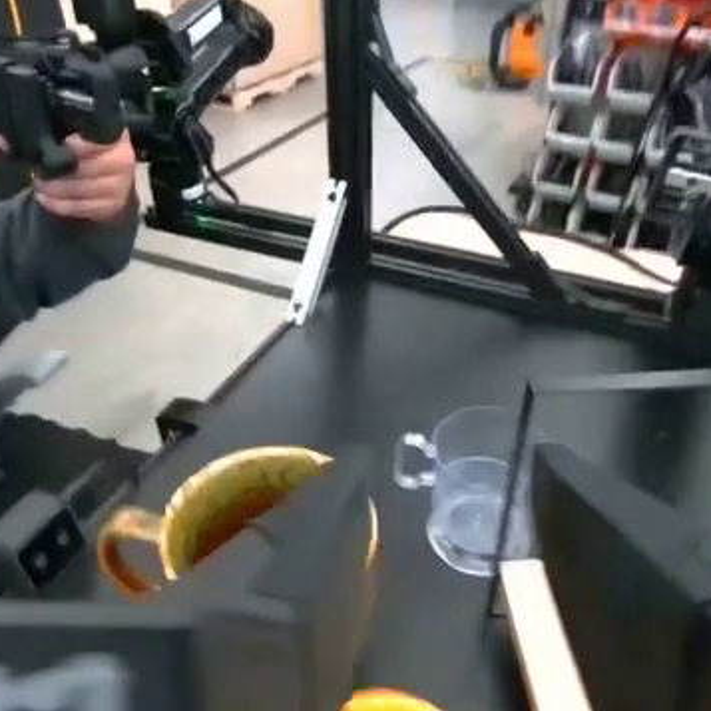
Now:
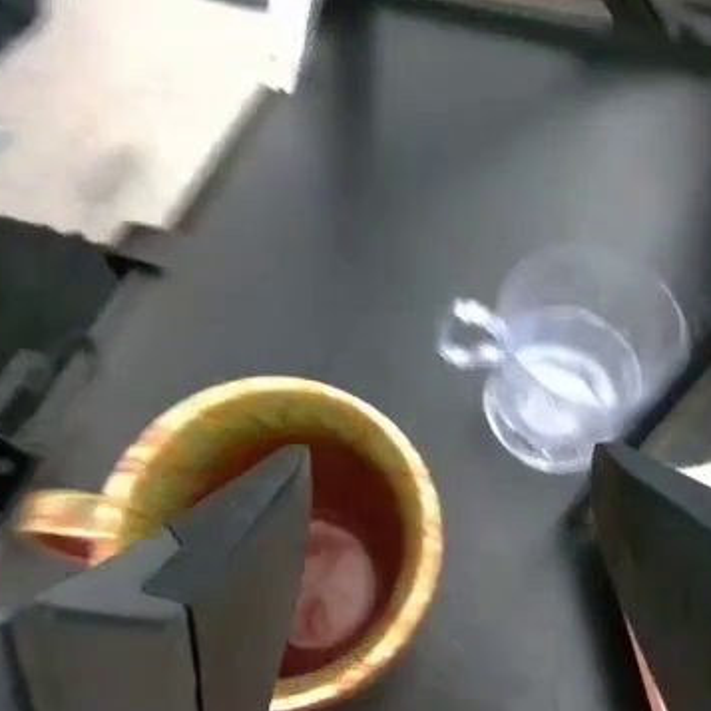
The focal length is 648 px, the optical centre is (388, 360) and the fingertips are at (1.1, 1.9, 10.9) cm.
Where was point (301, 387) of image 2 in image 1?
[299, 453]
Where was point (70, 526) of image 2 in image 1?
[141, 526]
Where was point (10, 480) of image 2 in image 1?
[63, 552]
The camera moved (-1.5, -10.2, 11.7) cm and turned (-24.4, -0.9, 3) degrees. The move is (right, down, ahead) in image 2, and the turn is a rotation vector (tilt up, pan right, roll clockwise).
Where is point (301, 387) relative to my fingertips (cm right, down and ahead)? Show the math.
Same point in image 1: (299, 453)
Lens distortion: small
Corrected for the turn = (299, 453) rotated by (24.4, 0.9, -3) degrees = (305, 176)
Shift in y = 176 − 387 = -211 px
Pixels from centre = 176 − 360 = -184 px
Depth = (focal length × move down − pixels from centre × move ahead) / shift = (648 × (-10.2) − (-184) × 11.7) / (-211) = (-6609.6 − (-2152.8)) / (-211) = -4456.8 / (-211) = 21.1 cm
Right of the camera = (x − centre x) × depth / focal length = (301 − 388) × 21.1 / 648 = -2.8 cm
Down from the camera = (y − centre y) × depth / focal length = (387 − 360) × 21.1 / 648 = 0.9 cm
Offset = (right, down, depth) − fingertips = (-2.8, 0.9, 21.1) − (1.1, 1.9, 10.9) = (-3.9, -1.0, 10.2) cm
If I closed now, would that point be between the fingertips? no
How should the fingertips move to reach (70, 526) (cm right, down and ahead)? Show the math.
Same point in image 1: (141, 526)
Lens distortion: small
Corrected for the turn = (141, 526) rotated by (24.4, 0.9, -3) degrees = (159, 258)
Shift in y = 258 − 526 = -268 px
Pixels from centre = 258 − 360 = -102 px
Depth = (focal length × move down − pixels from centre × move ahead) / shift = (648 × (-10.2) − (-102) × 11.7) / (-268) = (-6609.6 − (-1193.4)) / (-268) = -5416.2 / (-268) = 20.2 cm
Right of the camera = (x − centre x) × depth / focal length = (70 − 388) × 20.2 / 648 = -9.9 cm
Down from the camera = (y − centre y) × depth / focal length = (526 − 360) × 20.2 / 648 = 5.2 cm
Offset = (right, down, depth) − fingertips = (-9.9, 5.2, 20.2) − (1.1, 1.9, 10.9) = (-11.0, 3.3, 9.3) cm
If I closed now, would that point be between the fingertips? no
